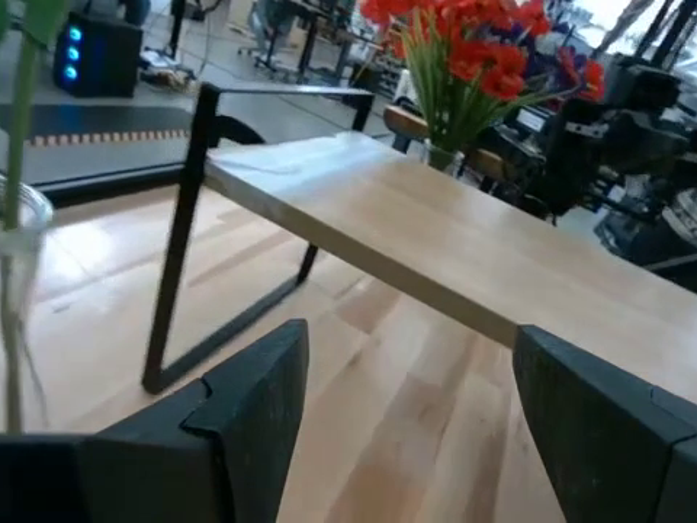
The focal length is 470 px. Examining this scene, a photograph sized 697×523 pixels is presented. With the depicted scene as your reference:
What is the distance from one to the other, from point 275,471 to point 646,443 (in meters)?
0.059

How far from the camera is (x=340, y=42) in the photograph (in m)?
5.637

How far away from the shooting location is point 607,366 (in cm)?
8.0

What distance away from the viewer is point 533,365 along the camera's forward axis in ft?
0.306

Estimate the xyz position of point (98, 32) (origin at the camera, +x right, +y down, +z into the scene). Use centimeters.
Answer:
(-158.5, -145.1, 306.1)

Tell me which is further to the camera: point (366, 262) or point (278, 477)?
point (366, 262)

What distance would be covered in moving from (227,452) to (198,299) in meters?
0.327

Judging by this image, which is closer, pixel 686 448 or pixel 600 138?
pixel 686 448

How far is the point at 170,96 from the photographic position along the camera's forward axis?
389.9 cm

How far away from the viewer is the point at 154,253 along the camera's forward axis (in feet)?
1.339

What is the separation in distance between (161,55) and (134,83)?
921 mm

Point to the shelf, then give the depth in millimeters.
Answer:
(490,276), 217 millimeters

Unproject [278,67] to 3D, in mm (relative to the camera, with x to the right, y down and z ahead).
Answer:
(-829, -2303, 5647)

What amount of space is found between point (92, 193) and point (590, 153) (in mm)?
515

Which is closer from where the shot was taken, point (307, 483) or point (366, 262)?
point (366, 262)

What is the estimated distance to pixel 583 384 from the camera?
0.248 feet

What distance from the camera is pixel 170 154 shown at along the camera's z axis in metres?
2.905

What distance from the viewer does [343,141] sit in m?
0.344
